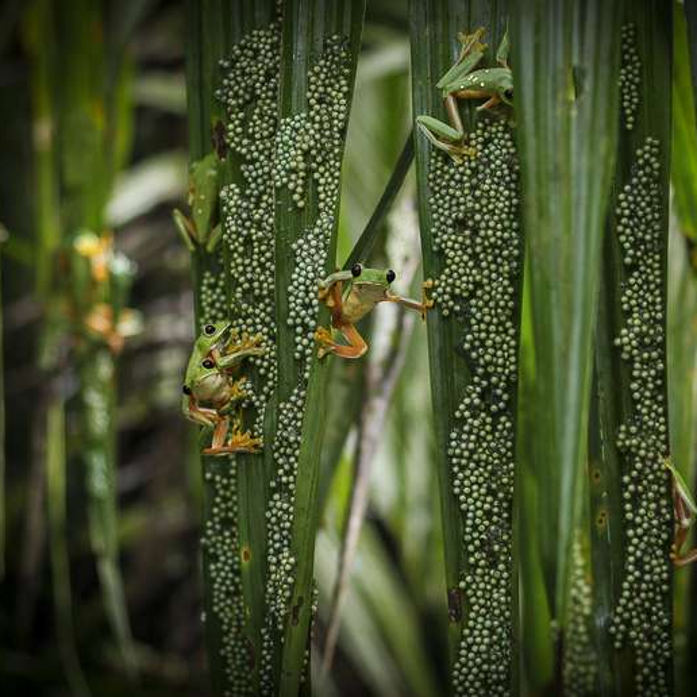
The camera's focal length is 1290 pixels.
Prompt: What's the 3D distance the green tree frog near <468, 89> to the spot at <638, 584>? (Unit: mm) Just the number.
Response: 303

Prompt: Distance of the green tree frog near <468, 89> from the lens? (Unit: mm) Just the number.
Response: 738

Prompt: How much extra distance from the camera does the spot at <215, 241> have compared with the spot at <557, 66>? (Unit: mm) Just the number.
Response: 118

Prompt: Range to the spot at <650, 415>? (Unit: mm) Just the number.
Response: 758

